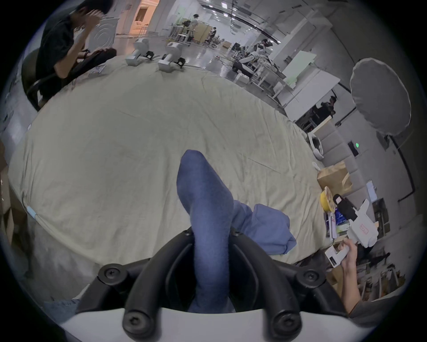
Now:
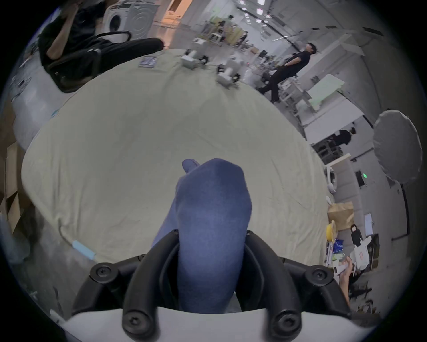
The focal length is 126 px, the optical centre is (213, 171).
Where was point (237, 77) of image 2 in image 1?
[181, 61]
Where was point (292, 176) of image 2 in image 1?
[248, 136]
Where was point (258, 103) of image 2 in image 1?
[206, 79]
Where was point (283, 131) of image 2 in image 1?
[240, 99]
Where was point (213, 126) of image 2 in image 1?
[138, 101]
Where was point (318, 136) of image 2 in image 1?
[299, 112]
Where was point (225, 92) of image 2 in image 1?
[164, 76]
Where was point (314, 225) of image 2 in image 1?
[298, 192]
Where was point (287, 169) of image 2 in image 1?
[241, 129]
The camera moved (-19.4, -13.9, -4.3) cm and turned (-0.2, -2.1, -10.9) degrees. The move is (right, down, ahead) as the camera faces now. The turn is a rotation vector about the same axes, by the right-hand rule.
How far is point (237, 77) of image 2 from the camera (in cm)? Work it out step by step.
Match in image 1: (181, 61)
Lens distortion: too large to triangulate
Estimated depth ≈ 63.0 cm
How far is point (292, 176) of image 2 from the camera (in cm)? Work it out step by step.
Match in image 1: (248, 136)
Lens distortion: too large to triangulate
Estimated depth ≈ 54.6 cm
